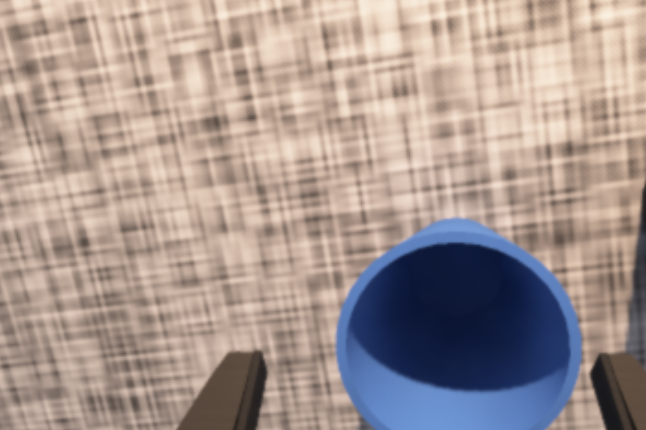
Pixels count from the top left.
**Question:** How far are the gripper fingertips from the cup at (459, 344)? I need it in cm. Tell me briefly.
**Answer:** 8.3cm from the fingertips.

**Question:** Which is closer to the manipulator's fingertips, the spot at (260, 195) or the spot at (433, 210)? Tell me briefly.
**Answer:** Closest is the spot at (433, 210).

